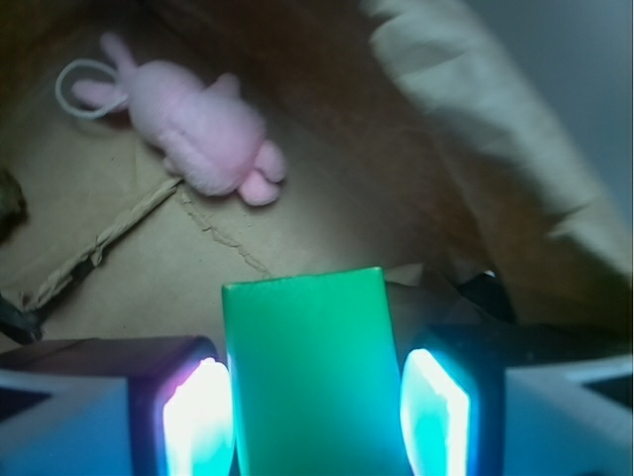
<question>Tell me the distance from the viewpoint to the spot at pixel [188, 213].</question>
<answer>In camera coordinates, the spot at pixel [188, 213] has a depth of 172 mm.</answer>
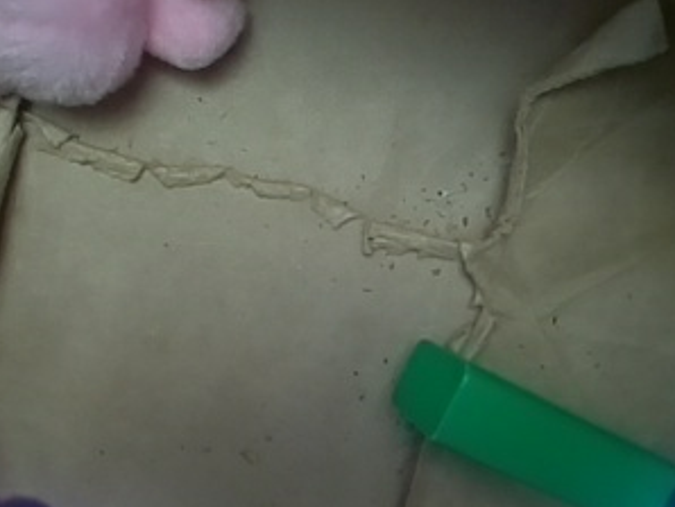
<question>Tell me the distance from the viewpoint to the spot at pixel [379, 426].</question>
<answer>In camera coordinates, the spot at pixel [379, 426] has a depth of 173 mm.</answer>
